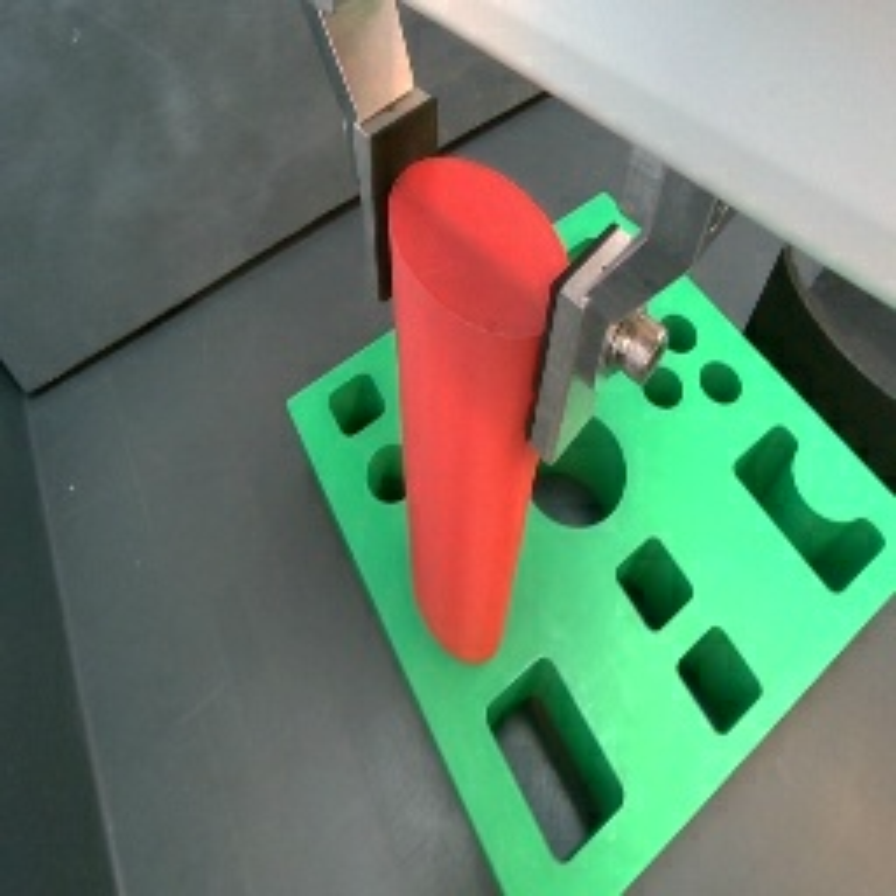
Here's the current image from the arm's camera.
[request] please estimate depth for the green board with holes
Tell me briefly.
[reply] Approximately 25.2 centimeters.
